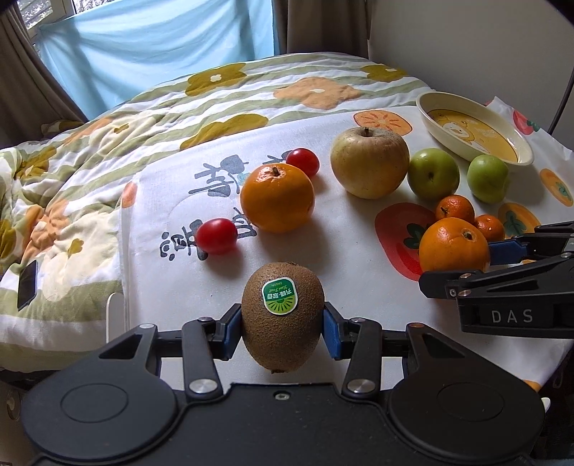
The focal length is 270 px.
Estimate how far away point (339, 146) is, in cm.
21.1
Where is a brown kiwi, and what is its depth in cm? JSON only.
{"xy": [280, 340], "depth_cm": 12.4}
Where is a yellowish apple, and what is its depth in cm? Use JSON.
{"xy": [369, 159], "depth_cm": 19.8}
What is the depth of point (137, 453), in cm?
3.5
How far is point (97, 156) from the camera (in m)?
0.70
